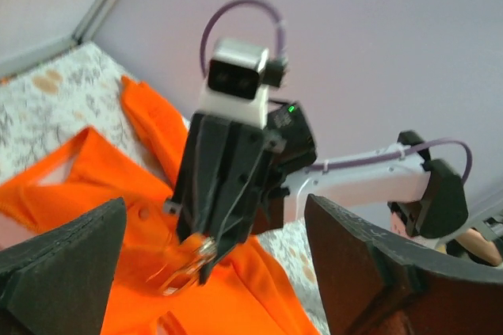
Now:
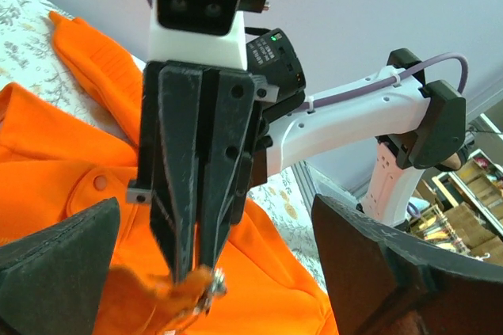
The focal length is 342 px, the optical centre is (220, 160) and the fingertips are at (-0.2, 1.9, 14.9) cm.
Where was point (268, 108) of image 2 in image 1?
[286, 162]
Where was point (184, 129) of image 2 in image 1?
[212, 156]
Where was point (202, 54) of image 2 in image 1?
[233, 112]
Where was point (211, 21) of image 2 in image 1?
[242, 91]
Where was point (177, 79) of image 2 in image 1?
[212, 125]
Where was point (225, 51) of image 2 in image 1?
[249, 112]
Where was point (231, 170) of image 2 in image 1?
[240, 191]
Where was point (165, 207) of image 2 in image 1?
[189, 211]
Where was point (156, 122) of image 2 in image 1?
[193, 152]
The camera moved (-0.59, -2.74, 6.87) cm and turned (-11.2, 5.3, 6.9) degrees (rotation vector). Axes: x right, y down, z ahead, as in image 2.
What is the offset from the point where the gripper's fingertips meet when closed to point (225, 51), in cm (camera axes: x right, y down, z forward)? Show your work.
In image 1: (249, 112)
Lens distortion: too large to triangulate
Depth by eye ≈ 19.3 cm
Right of the camera = (x − centre x) × depth ÷ focal length = (225 − 220) × 19.3 ÷ 342 = 0.3 cm
Down from the camera = (y − centre y) × depth ÷ focal length = (51 − 160) × 19.3 ÷ 342 = -6.2 cm
Offset = (right, down, depth) − fingertips = (0.3, -6.2, 19.3) − (-0.2, 1.9, 14.9) = (0.5, -8.1, 4.4) cm
Between the fingers? no
